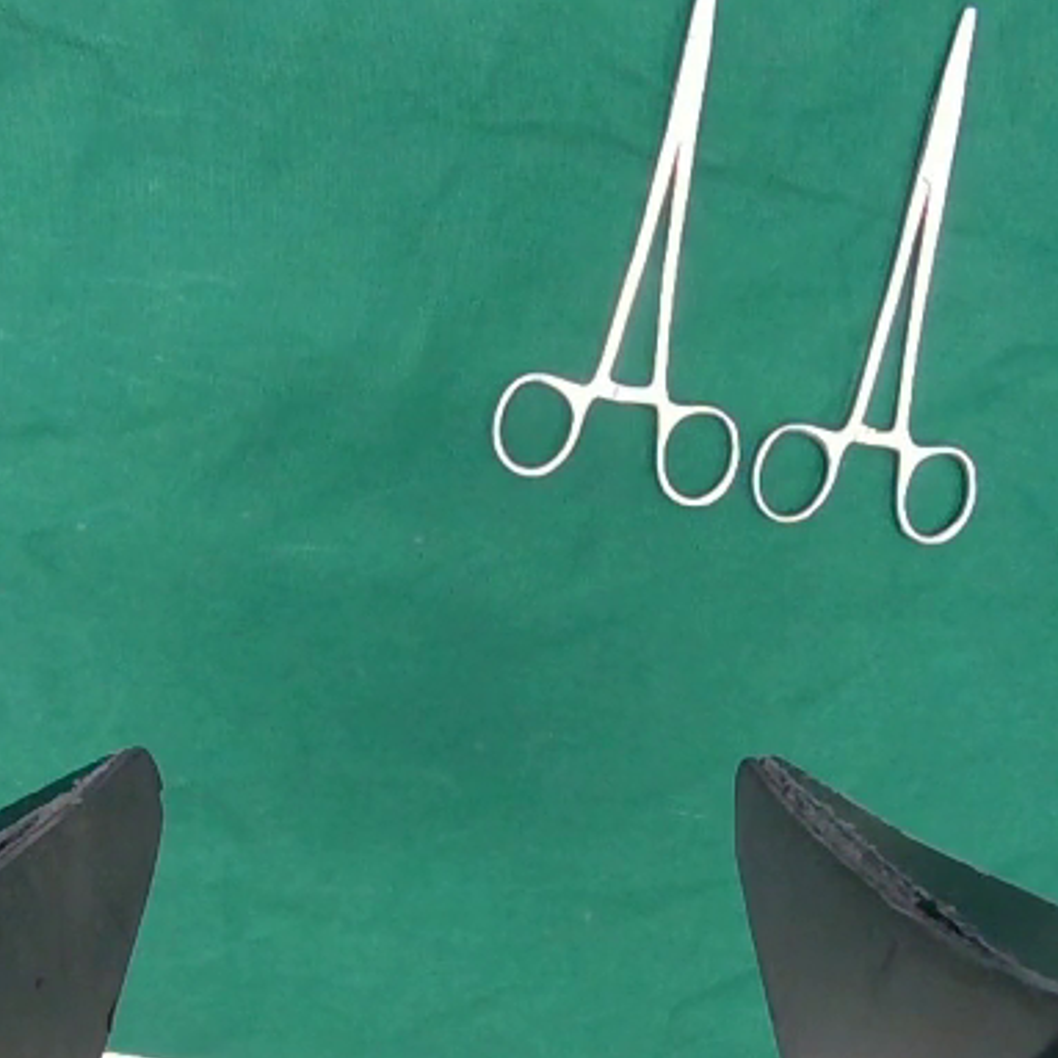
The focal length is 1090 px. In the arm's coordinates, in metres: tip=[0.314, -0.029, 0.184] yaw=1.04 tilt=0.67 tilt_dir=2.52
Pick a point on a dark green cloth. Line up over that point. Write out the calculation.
Dark green cloth: pixel (70, 327)
Going straight down, the gripper lands at: (433, 584)
Gap right in the picture ≈ -0.097 m
Gap up in the picture ≈ 0.071 m
Picture right, in the arm's axes = (cos(yaw), sin(yaw)) = (cos(1.04), sin(1.04)) = (0.506, 0.862)
Picture up, in the arm's axes = (-sin(yaw), cos(yaw)) = (-0.862, 0.506)
Move = gap right × picture right + gap up × picture up = -0.097 × (0.506, 0.862) + 0.071 × (-0.862, 0.506) = (-0.110, -0.048) m
New position = tip + move = (0.314, -0.029) + (-0.110, -0.048) = (0.204, -0.077) m
Distance to move = √((-0.110)² + (-0.048)²) = 0.120 m
Lined up already (within 0.02 m)? 0.120 ≥ 0.02, so no
